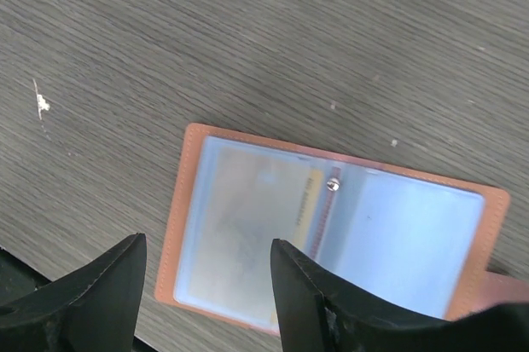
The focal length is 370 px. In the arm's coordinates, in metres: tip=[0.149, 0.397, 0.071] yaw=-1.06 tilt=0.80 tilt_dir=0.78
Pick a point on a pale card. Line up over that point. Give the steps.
Pale card: pixel (236, 226)
Going straight down, the gripper lands at: (230, 227)
Offset right in the picture ≈ 0.003 m
Offset up in the picture ≈ 0.001 m
Picture right, in the arm's axes = (cos(yaw), sin(yaw)) = (cos(-1.06), sin(-1.06)) = (0.489, -0.872)
Picture up, in the arm's axes = (-sin(yaw), cos(yaw)) = (0.872, 0.489)
Move = offset right × picture right + offset up × picture up = 0.003 × (0.489, -0.872) + 0.001 × (0.872, 0.489) = (0.002, -0.002) m
Goal = tip + move = (0.149, 0.397) + (0.002, -0.002) = (0.151, 0.395) m
Length of the move = √(0.002² + (-0.002)²) = 0.003 m
Lined up already (within 0.02 m)? 0.003 < 0.02, so yes
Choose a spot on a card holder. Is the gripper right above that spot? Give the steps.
Card holder: pixel (394, 247)
Going straight down, the gripper lands at: (230, 227)
Offset right in the picture ≈ 0.082 m
Offset up in the picture ≈ -0.006 m
Picture right, in the arm's axes = (cos(yaw), sin(yaw)) = (cos(-1.06), sin(-1.06)) = (0.489, -0.872)
Picture up, in the arm's axes = (-sin(yaw), cos(yaw)) = (0.872, 0.489)
Move = offset right × picture right + offset up × picture up = 0.082 × (0.489, -0.872) + (-0.006) × (0.872, 0.489) = (0.035, -0.074) m
Goal = tip + move = (0.149, 0.397) + (0.035, -0.074) = (0.184, 0.323) m
Length of the move = √(0.035² + (-0.074)²) = 0.082 m
Lined up (within 0.02 m)? 0.082 ≥ 0.02, so no
